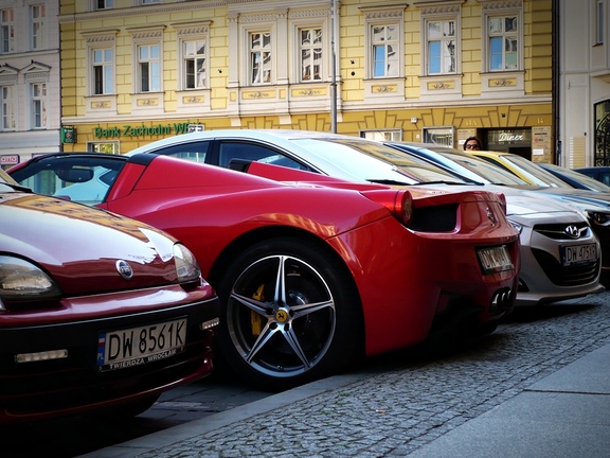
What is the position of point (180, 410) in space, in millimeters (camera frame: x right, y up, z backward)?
(-589, -860, -4953)

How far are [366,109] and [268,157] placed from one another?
2676 centimetres

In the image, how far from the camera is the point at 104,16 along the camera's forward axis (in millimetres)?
37044

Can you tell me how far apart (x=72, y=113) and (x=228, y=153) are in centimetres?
3200

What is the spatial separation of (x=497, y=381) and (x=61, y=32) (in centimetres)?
3536

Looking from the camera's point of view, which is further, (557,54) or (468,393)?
(557,54)

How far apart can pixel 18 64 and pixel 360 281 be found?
35.8 meters

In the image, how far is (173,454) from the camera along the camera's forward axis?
138 inches

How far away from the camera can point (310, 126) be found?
33406mm

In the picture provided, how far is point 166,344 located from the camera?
4101 mm

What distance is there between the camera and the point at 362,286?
5.08 metres

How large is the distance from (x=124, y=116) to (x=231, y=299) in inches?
1251

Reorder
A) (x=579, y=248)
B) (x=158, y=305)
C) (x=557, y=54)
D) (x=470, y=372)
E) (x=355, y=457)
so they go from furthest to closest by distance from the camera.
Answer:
(x=557, y=54) → (x=579, y=248) → (x=470, y=372) → (x=158, y=305) → (x=355, y=457)

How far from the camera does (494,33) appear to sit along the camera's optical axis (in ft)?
103

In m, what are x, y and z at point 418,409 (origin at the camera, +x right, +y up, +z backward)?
(0.45, -0.71, -4.13)

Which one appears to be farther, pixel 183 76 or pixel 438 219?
pixel 183 76

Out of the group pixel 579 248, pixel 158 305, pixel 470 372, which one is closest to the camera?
pixel 158 305

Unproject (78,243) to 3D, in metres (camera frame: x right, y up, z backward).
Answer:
(-0.87, -0.05, -4.01)

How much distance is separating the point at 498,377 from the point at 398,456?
161cm

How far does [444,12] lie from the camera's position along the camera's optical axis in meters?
31.9

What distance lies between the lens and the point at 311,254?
17.0ft

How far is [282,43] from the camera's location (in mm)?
33974
